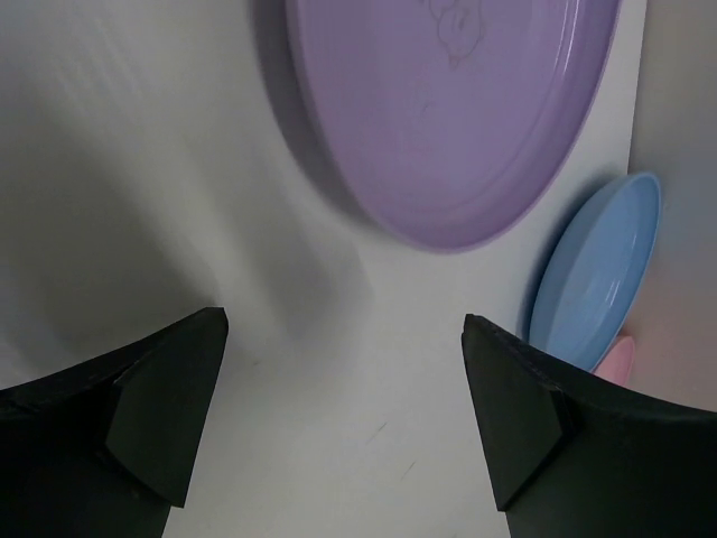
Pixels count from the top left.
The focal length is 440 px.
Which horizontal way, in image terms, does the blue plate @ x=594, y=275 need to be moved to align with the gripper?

Left

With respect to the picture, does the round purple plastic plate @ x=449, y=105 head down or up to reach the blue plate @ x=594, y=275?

Down

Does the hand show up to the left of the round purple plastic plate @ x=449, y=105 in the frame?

Yes

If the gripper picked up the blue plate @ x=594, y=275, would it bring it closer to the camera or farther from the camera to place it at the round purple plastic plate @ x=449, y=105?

Closer

